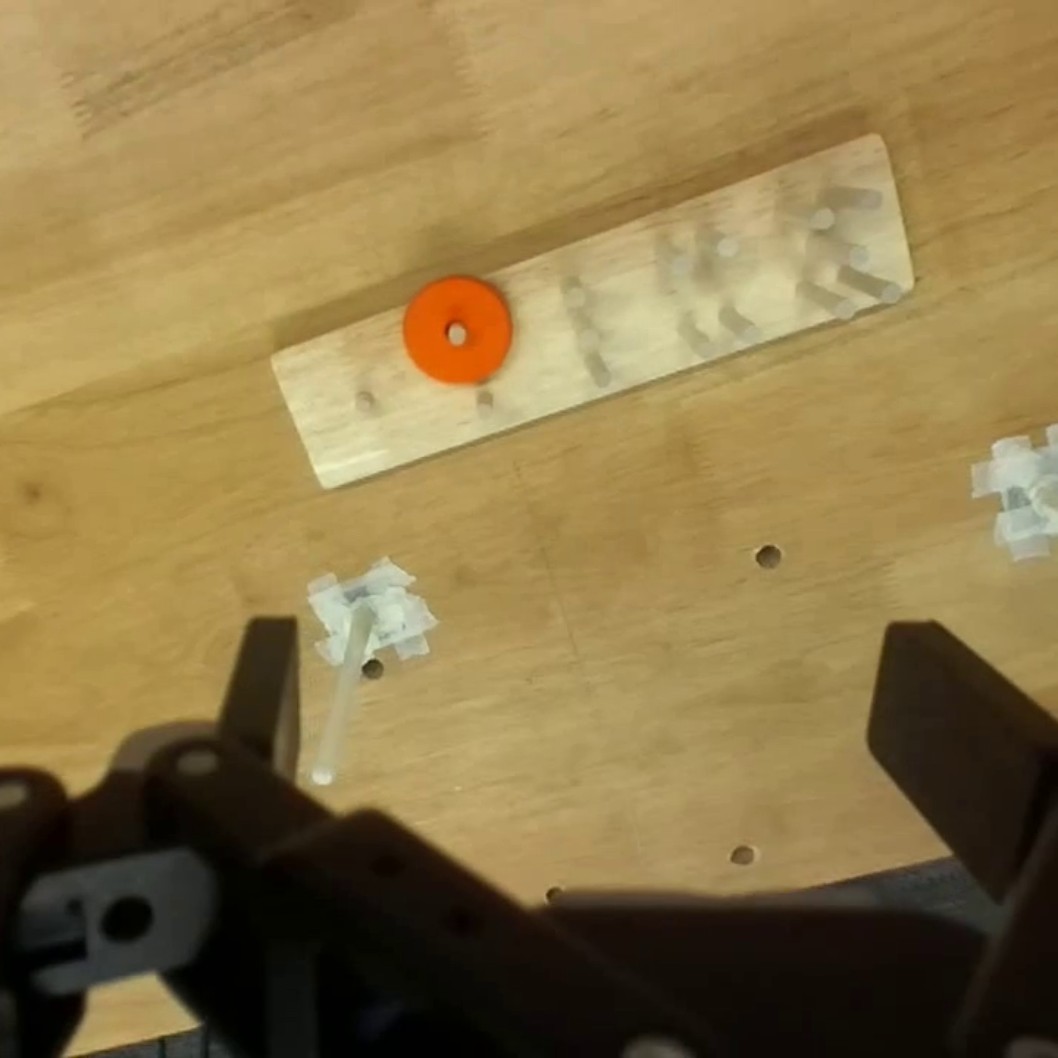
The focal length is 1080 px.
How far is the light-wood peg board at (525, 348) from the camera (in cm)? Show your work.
Actual size ≈ 21.7 cm
Endpoints: (298, 431), (900, 212)
Size in the image = √((900 - 298)² + (431 - 212)²) = 641 px
Distance = focal length · actual size / size in the image = 1080 · 21.7 / 641 = 36.6 cm
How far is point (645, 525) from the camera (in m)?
0.409
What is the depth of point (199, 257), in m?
0.387
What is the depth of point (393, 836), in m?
0.095
